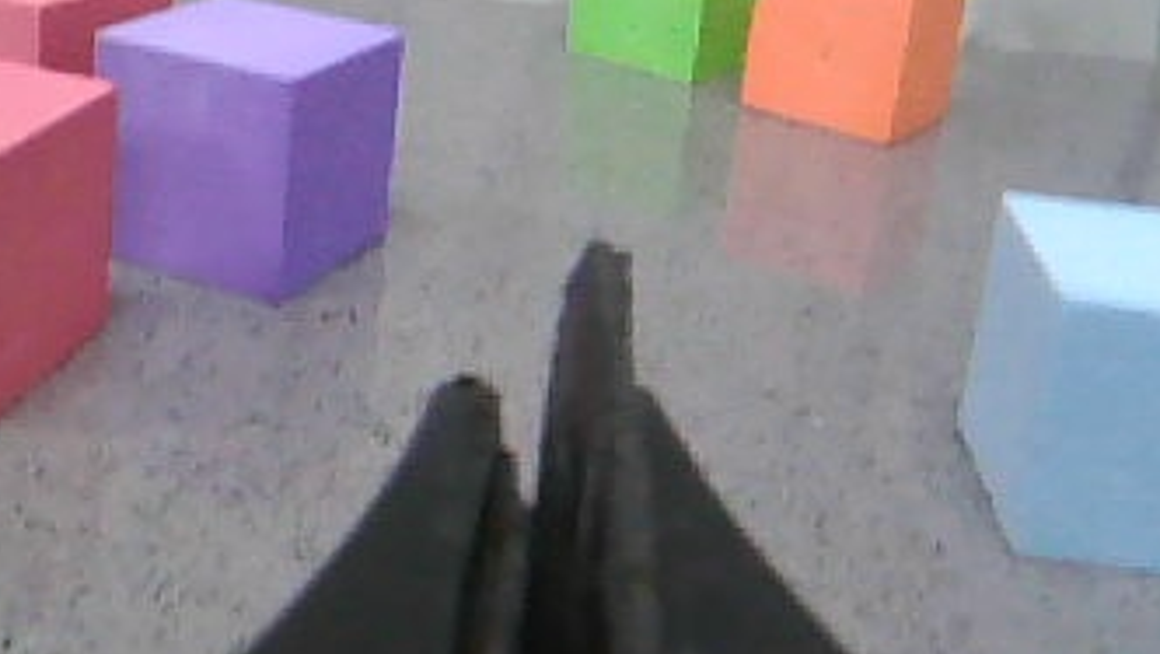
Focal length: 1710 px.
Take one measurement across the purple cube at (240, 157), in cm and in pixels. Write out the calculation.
Actual size ≈ 8.1 cm
Opposite edges: (230, 289), (253, 3)
Apparent size = sqrt((253 - 230)^2 + (289 - 3)^2) = 287 px
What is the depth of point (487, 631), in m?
0.10
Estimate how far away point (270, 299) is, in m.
0.44
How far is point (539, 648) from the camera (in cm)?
11.0
